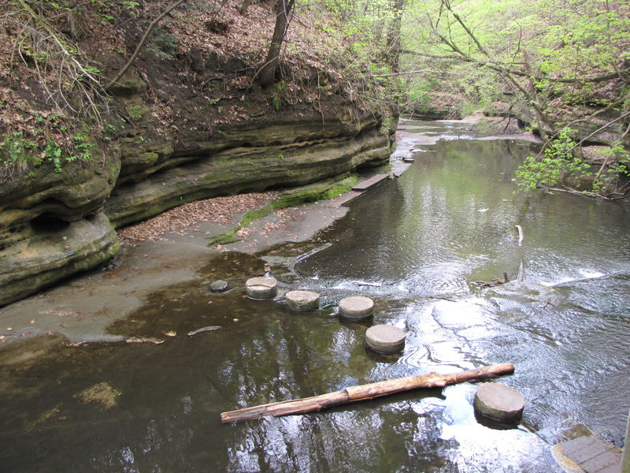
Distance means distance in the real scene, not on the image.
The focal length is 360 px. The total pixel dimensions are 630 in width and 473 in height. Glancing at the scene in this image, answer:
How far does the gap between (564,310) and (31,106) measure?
11225 mm

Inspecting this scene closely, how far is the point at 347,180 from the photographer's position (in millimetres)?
18078

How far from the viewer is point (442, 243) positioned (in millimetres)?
11141

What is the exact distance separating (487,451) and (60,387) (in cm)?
574

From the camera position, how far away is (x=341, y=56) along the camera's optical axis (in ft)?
53.2

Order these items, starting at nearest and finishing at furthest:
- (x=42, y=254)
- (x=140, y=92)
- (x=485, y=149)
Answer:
(x=42, y=254) → (x=140, y=92) → (x=485, y=149)

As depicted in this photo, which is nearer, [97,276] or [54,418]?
[54,418]

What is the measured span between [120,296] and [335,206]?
9401mm

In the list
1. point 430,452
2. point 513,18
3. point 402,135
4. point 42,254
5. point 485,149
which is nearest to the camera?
point 430,452

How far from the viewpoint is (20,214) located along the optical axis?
22.6 ft

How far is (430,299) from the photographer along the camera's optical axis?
303 inches

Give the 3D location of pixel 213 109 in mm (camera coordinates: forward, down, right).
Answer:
(12266, -4331, -3494)

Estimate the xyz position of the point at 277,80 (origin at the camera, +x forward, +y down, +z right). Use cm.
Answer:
(1358, -590, -142)

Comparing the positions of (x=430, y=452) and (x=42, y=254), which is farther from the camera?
(x=42, y=254)

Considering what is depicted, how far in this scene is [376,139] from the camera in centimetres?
2002

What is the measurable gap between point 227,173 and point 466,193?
11160mm

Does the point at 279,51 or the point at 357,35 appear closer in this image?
the point at 279,51

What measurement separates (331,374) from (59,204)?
657cm

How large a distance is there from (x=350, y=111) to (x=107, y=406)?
47.7 feet

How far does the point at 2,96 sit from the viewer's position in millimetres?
6641

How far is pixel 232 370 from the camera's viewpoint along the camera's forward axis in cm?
556

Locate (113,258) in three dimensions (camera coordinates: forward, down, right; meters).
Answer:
(9.02, 0.57, -5.07)

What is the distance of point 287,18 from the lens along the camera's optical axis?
12031 mm
